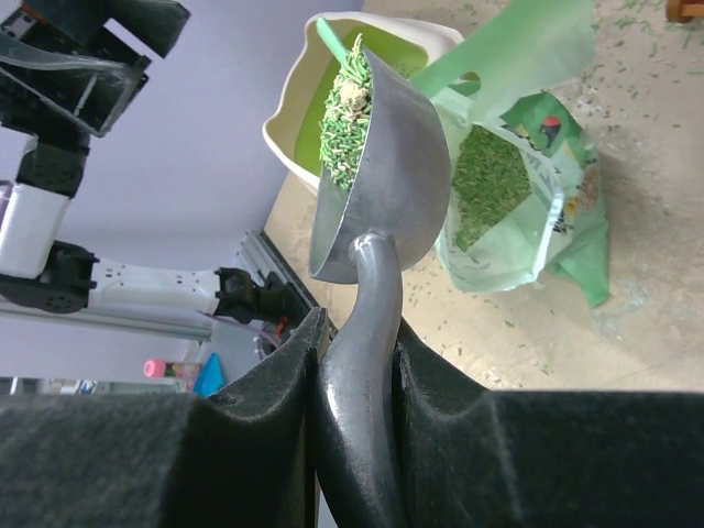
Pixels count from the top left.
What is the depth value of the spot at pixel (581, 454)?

32 millimeters

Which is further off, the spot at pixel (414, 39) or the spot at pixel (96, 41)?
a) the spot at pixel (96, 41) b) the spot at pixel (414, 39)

b

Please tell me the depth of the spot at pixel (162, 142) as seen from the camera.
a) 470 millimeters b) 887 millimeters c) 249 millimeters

b

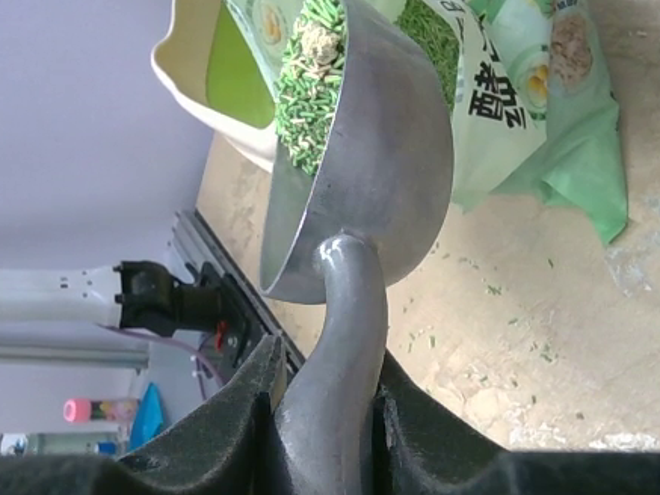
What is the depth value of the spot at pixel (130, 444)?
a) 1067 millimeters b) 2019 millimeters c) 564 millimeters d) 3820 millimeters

a

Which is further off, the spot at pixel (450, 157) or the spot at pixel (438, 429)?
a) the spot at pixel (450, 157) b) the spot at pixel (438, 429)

a

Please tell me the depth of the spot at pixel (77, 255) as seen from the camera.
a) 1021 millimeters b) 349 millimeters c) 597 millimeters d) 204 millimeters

a

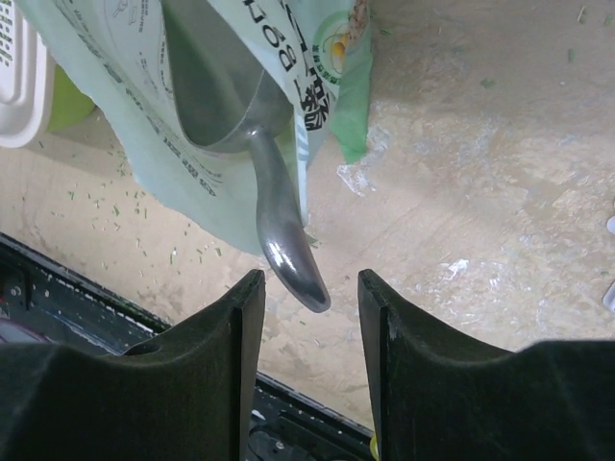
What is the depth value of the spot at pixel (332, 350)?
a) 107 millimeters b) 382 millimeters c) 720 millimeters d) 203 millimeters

b

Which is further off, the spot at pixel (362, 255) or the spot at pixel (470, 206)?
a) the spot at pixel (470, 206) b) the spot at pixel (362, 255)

b

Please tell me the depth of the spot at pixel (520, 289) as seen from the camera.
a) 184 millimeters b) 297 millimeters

b

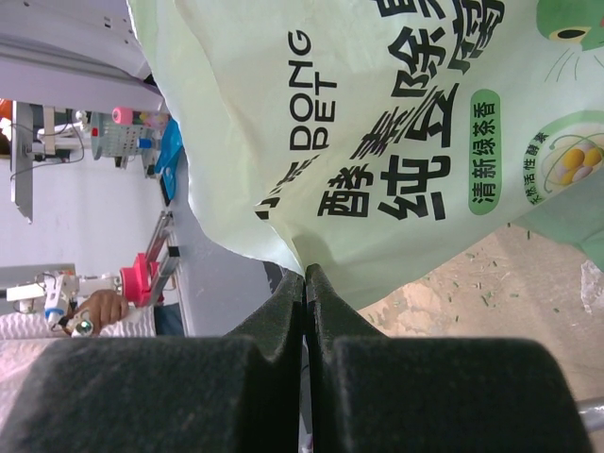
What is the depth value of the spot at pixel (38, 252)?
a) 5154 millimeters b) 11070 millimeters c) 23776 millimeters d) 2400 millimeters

d

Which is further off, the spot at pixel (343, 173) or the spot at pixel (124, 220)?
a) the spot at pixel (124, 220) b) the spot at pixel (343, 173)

a

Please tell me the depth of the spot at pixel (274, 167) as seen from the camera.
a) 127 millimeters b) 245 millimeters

a

